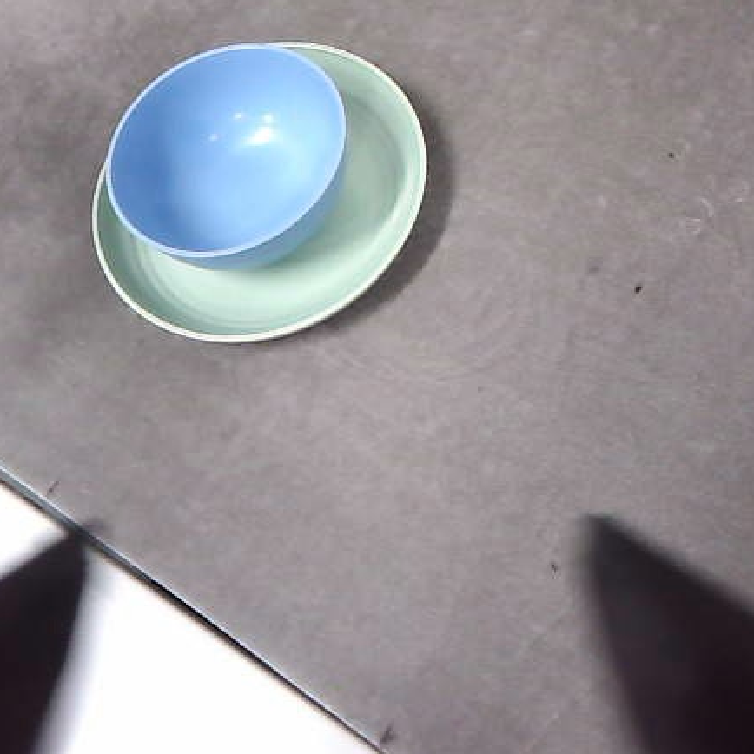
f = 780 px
For alignment with the green plate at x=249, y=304, is a left correction of the hand required? (yes/no)
yes
For alignment with the bowl at x=226, y=152, is a left correction of the hand required? (yes/no)
yes
What advance is still needed to bring the fingertips level with the bowl at x=226, y=152? A rough figure will do. Say it as you would aloud.
fifteen inches
